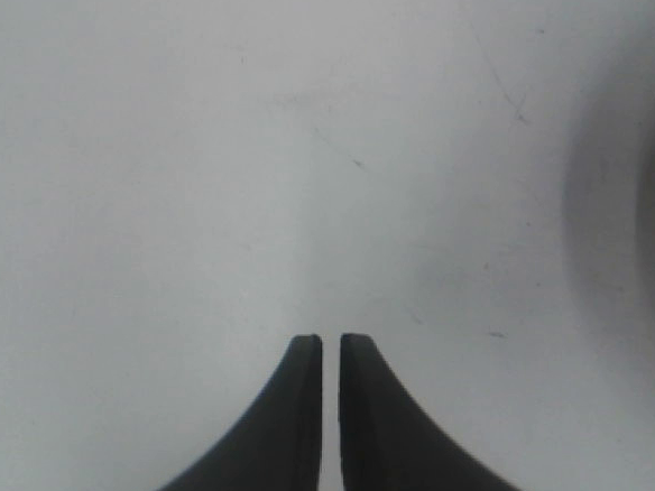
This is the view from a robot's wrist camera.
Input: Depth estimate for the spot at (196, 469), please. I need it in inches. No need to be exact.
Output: About 3 in.
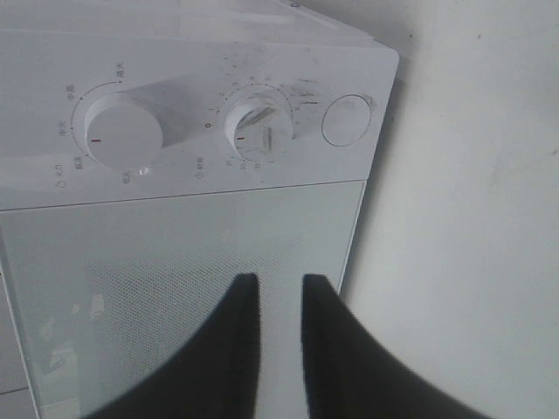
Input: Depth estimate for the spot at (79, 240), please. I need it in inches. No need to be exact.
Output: About 10 in.
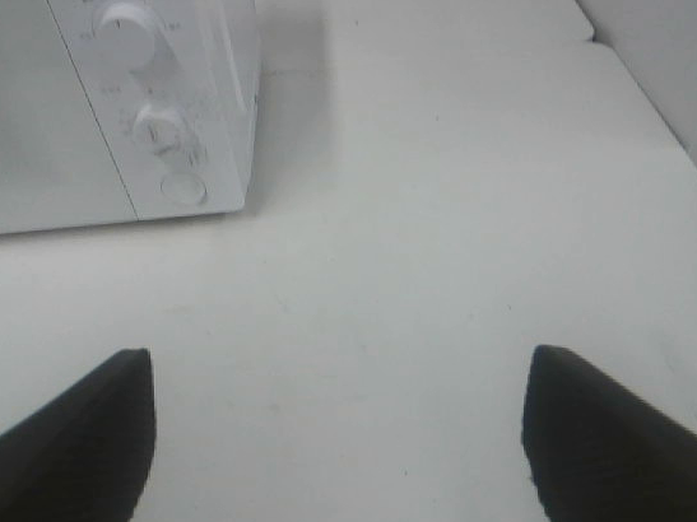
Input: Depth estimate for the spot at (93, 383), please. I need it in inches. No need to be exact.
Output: About 4 in.
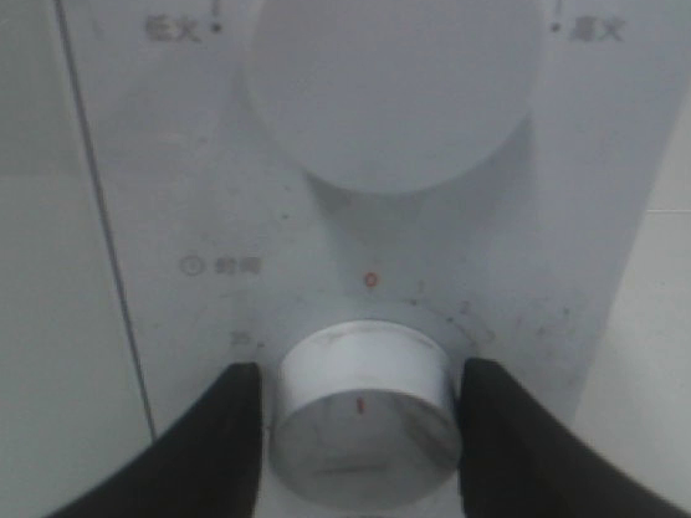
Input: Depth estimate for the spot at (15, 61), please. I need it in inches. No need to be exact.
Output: About 4 in.
